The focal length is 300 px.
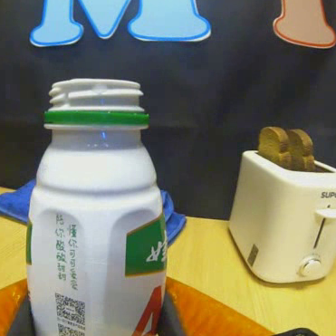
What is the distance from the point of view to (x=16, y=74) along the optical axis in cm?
50.2

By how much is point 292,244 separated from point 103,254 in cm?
30.6

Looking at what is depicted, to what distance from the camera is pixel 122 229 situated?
8.1 centimetres

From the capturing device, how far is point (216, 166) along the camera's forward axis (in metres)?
0.534

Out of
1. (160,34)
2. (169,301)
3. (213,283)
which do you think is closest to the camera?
(169,301)

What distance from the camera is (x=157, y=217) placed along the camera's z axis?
0.300ft

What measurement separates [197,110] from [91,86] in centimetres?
43.7

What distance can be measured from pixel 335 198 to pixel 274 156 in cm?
11.8

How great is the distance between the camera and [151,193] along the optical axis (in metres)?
0.091

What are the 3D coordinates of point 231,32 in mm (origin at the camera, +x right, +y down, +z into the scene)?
(130, -273, 467)

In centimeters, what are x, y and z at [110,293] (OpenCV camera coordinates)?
(-1.6, 4.5, 8.2)

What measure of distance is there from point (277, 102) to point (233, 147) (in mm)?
128

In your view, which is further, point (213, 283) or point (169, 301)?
point (213, 283)

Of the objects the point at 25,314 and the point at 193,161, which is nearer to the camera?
the point at 25,314

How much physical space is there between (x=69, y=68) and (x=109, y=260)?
0.509m

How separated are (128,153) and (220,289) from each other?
0.314 metres

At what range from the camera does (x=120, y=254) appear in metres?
0.081

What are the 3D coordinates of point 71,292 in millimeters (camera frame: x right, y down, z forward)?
(-28, 46, 80)

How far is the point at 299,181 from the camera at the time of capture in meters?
0.307

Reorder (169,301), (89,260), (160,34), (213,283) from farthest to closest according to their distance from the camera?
1. (160,34)
2. (213,283)
3. (169,301)
4. (89,260)

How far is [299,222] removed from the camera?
1.019 ft

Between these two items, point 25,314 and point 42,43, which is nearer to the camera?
point 25,314

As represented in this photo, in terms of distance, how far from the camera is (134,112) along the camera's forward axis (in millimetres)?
89
